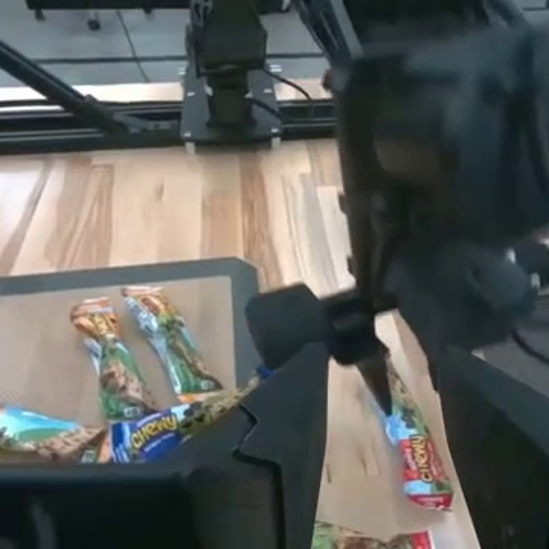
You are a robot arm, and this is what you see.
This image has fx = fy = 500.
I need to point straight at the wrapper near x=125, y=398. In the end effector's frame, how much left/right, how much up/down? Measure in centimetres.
16.8 left; 15.5 down

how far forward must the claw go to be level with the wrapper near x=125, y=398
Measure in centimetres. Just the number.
21.4

